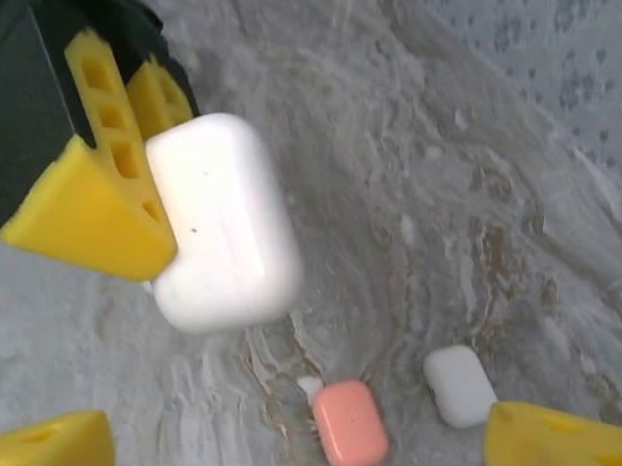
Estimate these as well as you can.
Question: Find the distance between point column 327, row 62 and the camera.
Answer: Depth: 58.4cm.

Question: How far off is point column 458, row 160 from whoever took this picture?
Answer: Somewhere near 52.0cm.

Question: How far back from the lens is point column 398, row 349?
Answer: I'd estimate 38.8cm.

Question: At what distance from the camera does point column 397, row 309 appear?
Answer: It's roughly 40.8cm from the lens.

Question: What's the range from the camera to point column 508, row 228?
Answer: Roughly 47.6cm.

